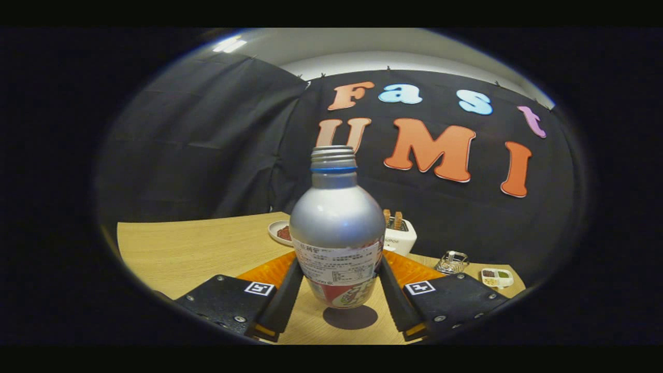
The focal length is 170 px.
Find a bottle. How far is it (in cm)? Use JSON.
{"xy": [337, 216], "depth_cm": 9.4}
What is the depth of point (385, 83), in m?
0.693
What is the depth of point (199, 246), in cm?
31.2
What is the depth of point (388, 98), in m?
0.694
